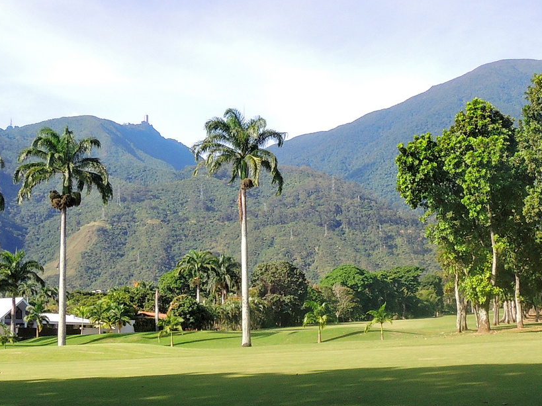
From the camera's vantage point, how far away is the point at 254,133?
60.1 m

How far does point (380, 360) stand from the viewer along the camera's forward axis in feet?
100

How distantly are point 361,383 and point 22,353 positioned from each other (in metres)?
34.0

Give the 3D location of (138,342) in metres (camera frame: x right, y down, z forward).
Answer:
(-10.56, 11.25, 58.20)

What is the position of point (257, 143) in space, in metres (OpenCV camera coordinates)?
(-1.05, -4.98, 60.46)

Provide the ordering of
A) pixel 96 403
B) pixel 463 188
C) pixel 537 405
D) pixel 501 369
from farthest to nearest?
pixel 463 188 > pixel 501 369 > pixel 96 403 > pixel 537 405

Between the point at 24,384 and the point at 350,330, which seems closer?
the point at 24,384

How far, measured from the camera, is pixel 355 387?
19.6 metres

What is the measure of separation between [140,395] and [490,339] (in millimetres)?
33259

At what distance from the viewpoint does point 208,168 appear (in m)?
59.9

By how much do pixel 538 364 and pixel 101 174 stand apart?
4396cm

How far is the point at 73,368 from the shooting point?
3437cm

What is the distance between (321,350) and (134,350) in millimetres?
13304

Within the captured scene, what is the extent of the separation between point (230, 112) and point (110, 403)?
44232 millimetres

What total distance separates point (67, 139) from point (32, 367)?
27.2 metres

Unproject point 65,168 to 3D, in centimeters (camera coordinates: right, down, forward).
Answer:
(-1649, -278, 5900)

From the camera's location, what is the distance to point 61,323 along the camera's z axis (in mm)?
59022

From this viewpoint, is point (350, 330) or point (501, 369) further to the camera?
point (350, 330)

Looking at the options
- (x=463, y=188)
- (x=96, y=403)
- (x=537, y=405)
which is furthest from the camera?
(x=463, y=188)

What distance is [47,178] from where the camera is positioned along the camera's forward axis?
2352 inches

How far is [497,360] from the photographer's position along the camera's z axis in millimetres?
27508

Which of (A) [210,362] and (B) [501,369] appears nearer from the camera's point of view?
(B) [501,369]

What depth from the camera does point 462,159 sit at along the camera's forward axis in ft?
181
